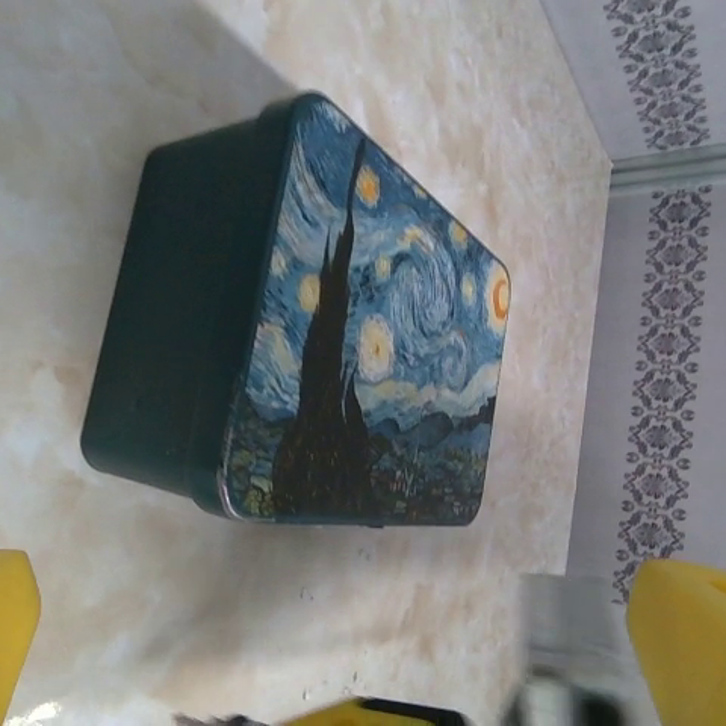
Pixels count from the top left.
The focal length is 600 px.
The forward distance from the fingertips along the gripper's pointing direction to the lid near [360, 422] is 105 mm.
Lining my fingers up with the lid takes a sideways move of 9 mm right.
